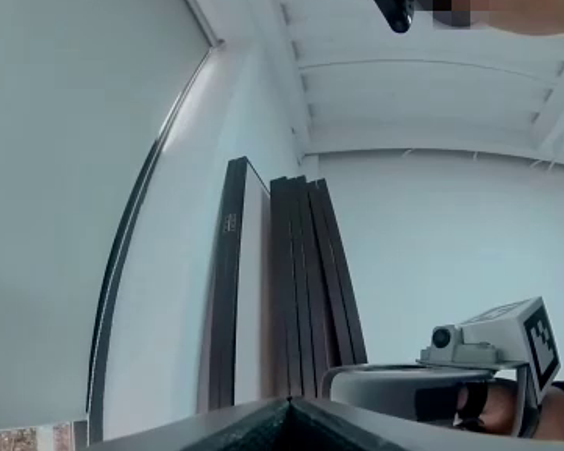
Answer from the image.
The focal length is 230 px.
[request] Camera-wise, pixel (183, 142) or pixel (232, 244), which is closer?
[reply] Pixel (232, 244)
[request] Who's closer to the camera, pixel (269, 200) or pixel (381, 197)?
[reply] Pixel (269, 200)
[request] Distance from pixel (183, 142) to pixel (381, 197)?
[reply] 136.9 cm
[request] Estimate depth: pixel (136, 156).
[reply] 69.5 cm
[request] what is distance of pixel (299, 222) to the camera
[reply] 69.2 cm
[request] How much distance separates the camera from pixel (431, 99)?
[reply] 145.7 cm
